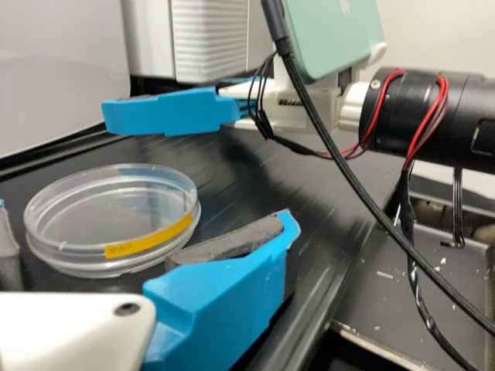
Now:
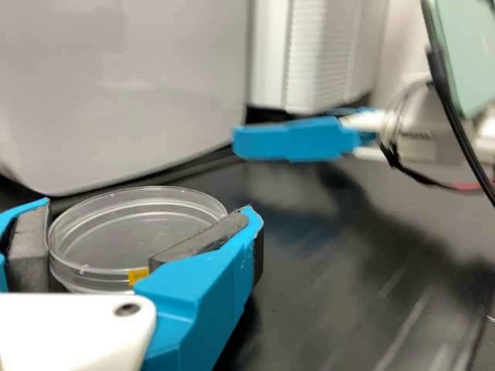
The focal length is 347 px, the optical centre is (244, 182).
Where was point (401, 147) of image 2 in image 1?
[280, 112]
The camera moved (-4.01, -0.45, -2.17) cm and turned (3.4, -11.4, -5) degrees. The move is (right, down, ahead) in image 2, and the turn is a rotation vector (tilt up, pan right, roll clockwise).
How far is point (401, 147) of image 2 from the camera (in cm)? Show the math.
In image 1: (280, 112)
Lens distortion: small
Corrected for the turn = (280, 112) rotated by (-3.4, 11.4, 5) degrees = (357, 137)
Disparity in x = 357 − 401 = -44 px
Pixels from centre = 357 − 244 = 113 px
Depth = (focal length × move right − pixels from centre × move ahead) ÷ disparity = (347 × (-4.01) − 113 × (-2.17)) ÷ (-44) = (-1391.47 − (-245.21)) ÷ (-44) = -1146.26 ÷ (-44) = 26.1 cm
